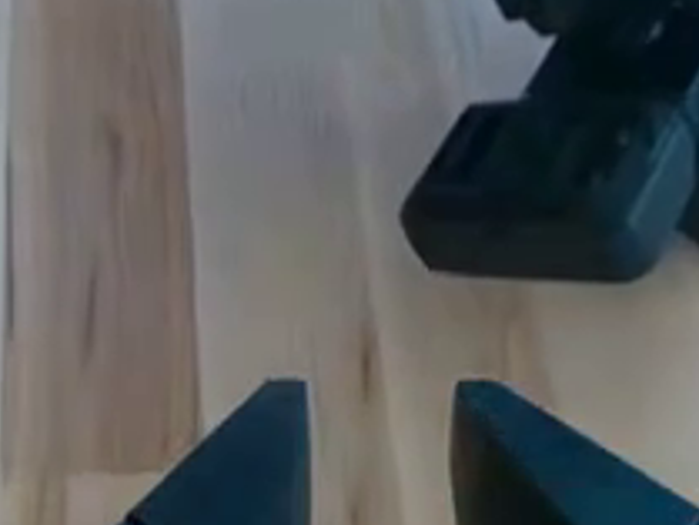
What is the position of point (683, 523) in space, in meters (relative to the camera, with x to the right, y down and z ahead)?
(0.023, 0.018, 0.076)

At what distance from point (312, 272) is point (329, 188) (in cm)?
2.5

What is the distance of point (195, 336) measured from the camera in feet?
0.826

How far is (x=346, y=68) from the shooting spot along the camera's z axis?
29.9cm

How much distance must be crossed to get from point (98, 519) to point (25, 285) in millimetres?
56

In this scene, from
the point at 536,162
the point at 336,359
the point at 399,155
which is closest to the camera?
the point at 536,162

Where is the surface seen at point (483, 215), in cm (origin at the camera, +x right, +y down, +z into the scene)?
(2.7, -1.0, 22.6)

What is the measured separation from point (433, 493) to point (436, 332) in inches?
1.58

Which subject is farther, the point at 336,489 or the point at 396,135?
the point at 396,135

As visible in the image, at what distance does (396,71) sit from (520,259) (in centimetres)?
9.7

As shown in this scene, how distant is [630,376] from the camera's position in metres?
0.281

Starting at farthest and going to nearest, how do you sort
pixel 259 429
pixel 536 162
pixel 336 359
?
1. pixel 336 359
2. pixel 536 162
3. pixel 259 429

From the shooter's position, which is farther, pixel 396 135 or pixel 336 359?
pixel 396 135

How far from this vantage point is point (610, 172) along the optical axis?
22.0 cm

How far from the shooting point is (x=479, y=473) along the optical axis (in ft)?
0.307

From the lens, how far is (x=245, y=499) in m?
0.078

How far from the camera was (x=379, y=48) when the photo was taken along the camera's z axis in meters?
0.305

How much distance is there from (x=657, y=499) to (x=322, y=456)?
0.173 metres

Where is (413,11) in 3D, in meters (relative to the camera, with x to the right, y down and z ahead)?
(0.018, -0.073, 0.315)

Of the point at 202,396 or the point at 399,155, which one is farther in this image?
the point at 399,155

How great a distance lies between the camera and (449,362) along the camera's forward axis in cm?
26.8

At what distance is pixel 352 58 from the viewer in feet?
0.987

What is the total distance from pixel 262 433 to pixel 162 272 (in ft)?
0.557
